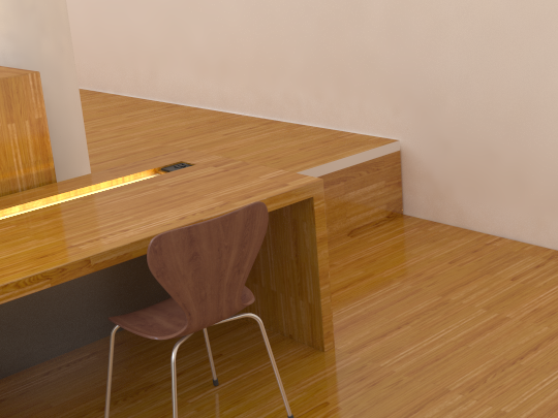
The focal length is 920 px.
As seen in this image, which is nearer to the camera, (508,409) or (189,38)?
(508,409)

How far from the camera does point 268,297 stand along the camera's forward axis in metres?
3.29

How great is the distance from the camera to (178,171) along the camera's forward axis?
3204mm

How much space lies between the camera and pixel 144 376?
3.08 metres

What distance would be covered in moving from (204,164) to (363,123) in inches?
57.3

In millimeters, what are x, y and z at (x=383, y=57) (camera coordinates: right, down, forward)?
(498, -720, 4310)

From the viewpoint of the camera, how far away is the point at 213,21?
5215 millimetres

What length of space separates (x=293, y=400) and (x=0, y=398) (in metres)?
0.96

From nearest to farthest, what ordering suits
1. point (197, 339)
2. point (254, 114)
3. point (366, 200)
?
point (197, 339)
point (366, 200)
point (254, 114)

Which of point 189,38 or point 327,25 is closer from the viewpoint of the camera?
point 327,25

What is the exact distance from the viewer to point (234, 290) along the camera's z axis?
251 cm

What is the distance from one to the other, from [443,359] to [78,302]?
130 centimetres

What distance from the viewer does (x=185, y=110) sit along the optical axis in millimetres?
5458

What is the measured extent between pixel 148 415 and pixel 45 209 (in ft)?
2.33

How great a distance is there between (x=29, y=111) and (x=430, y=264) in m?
1.71

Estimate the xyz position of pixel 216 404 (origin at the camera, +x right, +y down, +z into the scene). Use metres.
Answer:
(-0.19, 0.60, 2.86)

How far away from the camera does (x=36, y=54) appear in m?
3.54

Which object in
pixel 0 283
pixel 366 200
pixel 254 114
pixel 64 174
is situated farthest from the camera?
pixel 254 114

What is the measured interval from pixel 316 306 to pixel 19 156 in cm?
111

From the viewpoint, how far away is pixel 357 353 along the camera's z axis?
3096mm

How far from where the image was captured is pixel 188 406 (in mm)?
2862

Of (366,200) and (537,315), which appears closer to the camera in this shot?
(537,315)

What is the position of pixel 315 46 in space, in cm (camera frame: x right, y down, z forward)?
(19, -83, 464)
